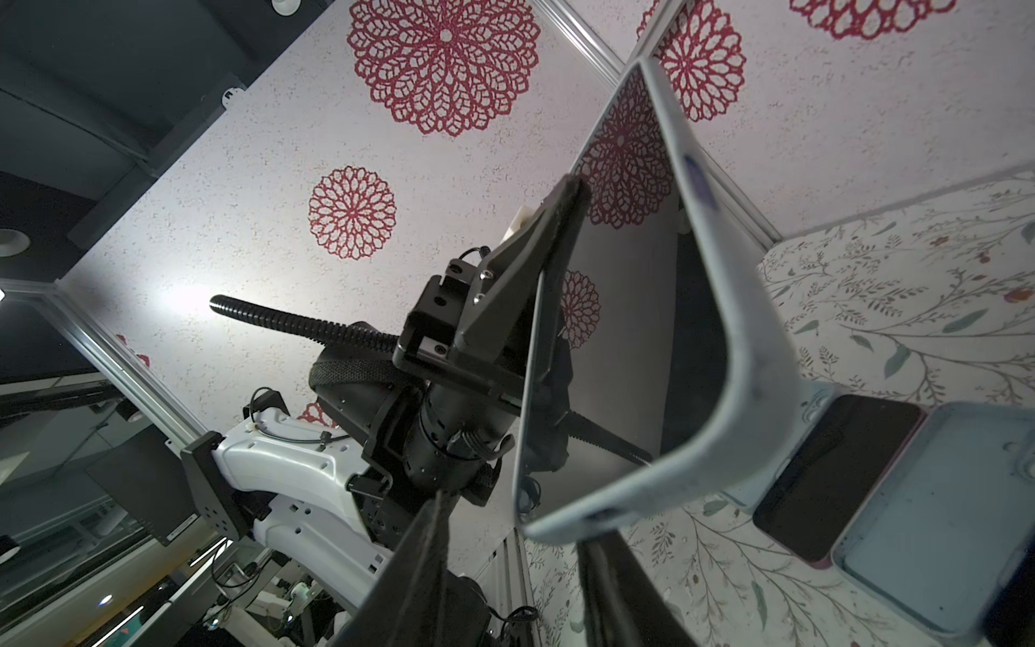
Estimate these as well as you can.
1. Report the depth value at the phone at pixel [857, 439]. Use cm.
30.7 cm
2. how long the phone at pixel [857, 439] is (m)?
0.147 m
